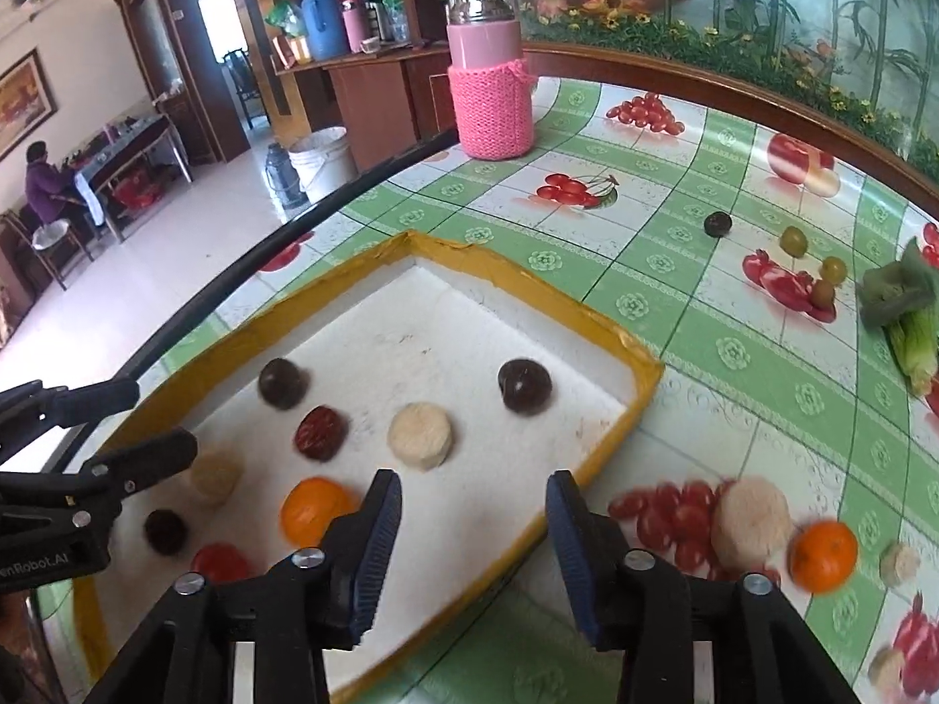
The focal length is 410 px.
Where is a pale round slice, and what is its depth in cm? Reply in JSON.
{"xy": [420, 435], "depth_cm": 18.3}
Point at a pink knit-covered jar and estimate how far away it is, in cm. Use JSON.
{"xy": [490, 88], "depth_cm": 30.6}
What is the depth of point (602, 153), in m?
0.37
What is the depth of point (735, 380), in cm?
19.7
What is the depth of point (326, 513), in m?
0.15
